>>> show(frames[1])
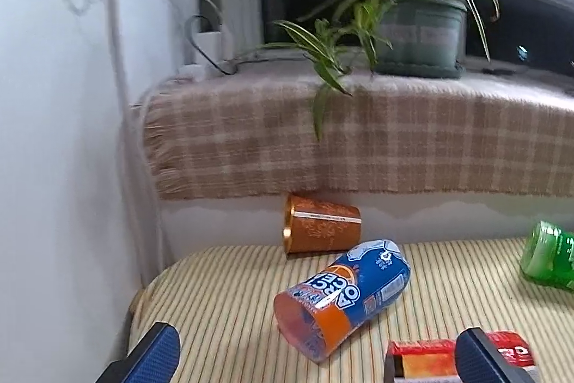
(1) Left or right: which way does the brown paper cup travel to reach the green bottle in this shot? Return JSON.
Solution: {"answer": "right"}
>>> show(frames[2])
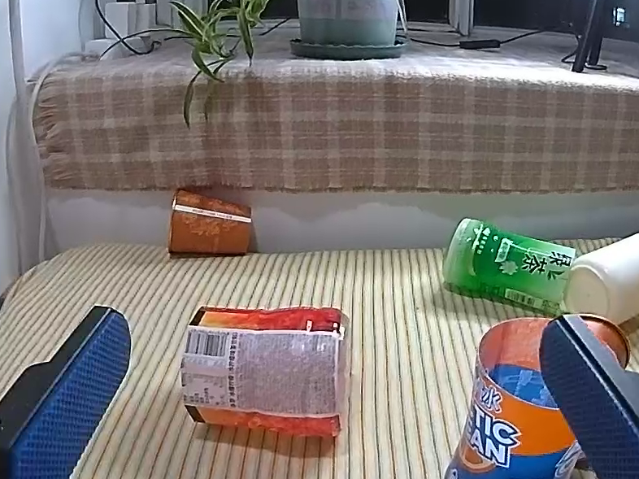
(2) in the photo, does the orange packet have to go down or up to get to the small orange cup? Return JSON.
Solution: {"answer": "up"}
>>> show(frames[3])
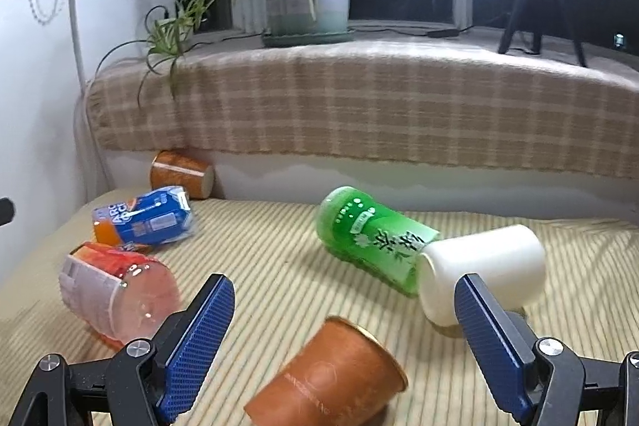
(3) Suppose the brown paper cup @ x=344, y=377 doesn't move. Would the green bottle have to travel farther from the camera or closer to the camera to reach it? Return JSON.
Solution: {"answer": "closer"}
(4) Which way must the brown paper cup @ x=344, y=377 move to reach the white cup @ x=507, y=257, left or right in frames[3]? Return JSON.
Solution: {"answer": "right"}
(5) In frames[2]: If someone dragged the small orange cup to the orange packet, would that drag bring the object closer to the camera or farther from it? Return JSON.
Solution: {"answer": "closer"}
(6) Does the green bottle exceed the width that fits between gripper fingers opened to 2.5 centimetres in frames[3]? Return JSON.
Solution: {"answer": true}
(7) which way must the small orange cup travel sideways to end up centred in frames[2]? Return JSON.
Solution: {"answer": "right"}
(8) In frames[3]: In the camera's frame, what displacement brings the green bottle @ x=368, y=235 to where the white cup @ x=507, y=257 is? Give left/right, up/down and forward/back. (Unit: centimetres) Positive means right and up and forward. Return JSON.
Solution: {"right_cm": 10.5, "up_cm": -1.2, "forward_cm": -6.6}
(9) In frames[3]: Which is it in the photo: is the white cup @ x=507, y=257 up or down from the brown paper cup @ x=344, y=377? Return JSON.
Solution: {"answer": "up"}
